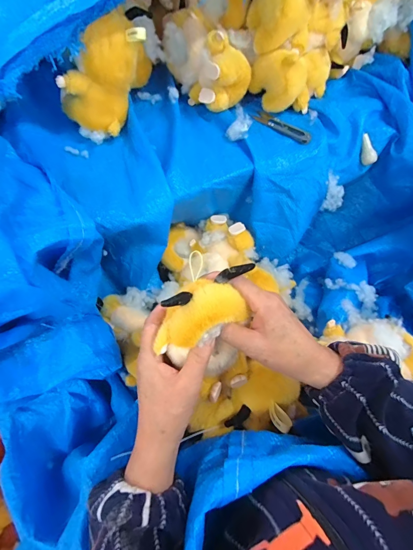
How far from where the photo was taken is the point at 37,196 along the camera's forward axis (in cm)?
33.7

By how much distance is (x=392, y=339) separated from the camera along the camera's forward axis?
0.40 m

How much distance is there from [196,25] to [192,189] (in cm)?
23.4

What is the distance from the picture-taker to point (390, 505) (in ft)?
0.72

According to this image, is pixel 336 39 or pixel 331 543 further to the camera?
pixel 336 39

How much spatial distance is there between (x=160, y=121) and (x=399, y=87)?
368 mm

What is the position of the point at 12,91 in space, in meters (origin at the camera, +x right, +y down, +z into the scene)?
(-0.215, -0.203, 0.349)

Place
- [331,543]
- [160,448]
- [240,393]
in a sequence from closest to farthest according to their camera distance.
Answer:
[331,543] → [160,448] → [240,393]

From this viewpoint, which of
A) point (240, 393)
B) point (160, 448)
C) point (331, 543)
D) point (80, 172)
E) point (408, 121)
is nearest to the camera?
point (331, 543)

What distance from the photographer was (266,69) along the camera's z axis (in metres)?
0.45

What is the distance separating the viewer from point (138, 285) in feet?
1.58

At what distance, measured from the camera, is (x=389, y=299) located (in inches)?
20.67

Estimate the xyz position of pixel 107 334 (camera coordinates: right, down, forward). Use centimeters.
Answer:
(-12.8, 7.7, 40.6)

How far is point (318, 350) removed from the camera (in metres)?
0.29

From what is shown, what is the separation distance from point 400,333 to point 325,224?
27.4 cm

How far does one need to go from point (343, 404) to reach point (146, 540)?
0.19 m

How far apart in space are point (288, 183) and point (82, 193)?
0.950 ft

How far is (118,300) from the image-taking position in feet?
1.53

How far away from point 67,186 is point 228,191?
0.22m

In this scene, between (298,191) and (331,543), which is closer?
(331,543)

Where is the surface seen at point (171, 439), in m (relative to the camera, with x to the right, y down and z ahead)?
(-0.030, 0.141, 0.272)

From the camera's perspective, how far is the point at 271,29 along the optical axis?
1.372ft

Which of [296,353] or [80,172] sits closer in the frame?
[296,353]
